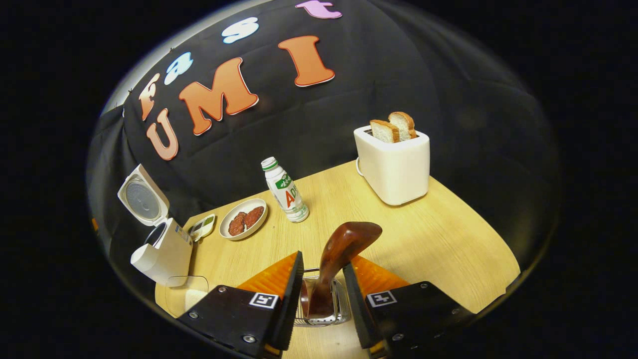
What's the distance to the brown wooden spoon at x=344, y=244 from the camera position? Report lengths in centimetres.
9.2 cm
I'd like to know how much farther the small dish at x=203, y=227 is than the bottle at x=286, y=192 from where the camera is. Report lengths in centimetres.
16.8 cm
What's the camera depth reading for the surface at x=214, y=106? Report lengths in centimetres.
48.9 cm
camera to the wooden table at x=438, y=239 distance pls
Report lengths in centimetres.
20.7 cm
The surface at x=404, y=226 and the surface at x=449, y=234: which is further from the camera?
the surface at x=404, y=226
I'd like to know the distance between the wooden table at x=438, y=239 and the small dish at x=203, y=227. Report lengths in centimetres.
78.1 cm
What's the depth of the surface at x=433, y=100 in this frame? Report lengths in centimetres.
49.1 cm
